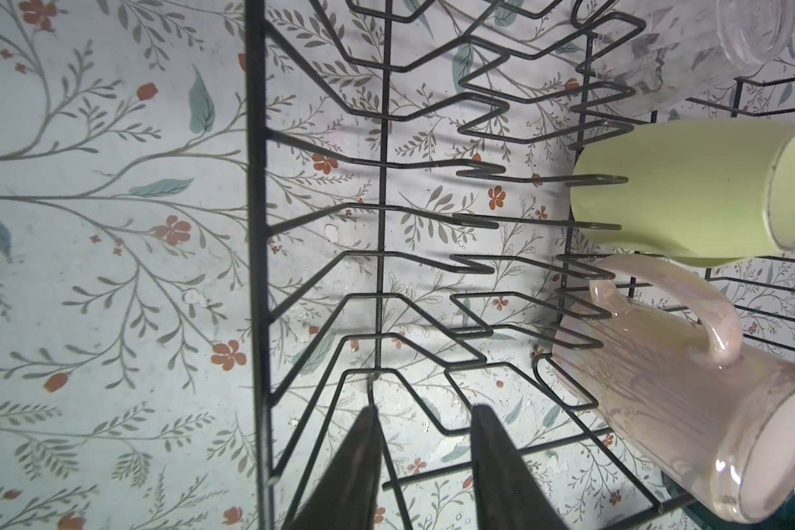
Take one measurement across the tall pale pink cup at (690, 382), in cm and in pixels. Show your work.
Real size ≈ 8.7 cm
Endpoints: (637, 448), (740, 323)
Apparent size = √((740 − 637)² + (448 − 323)²) = 162 px
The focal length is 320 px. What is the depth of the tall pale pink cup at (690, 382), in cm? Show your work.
Distance = focal length × real size ÷ apparent size = 320 × 8.7 ÷ 162 = 17.2 cm
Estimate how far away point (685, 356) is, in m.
0.179
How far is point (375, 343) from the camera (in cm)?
23.0
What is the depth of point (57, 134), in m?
0.157
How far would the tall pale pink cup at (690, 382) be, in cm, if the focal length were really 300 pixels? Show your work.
Distance = focal length × real size ÷ apparent size = 300 × 8.7 ÷ 162 = 16.1 cm
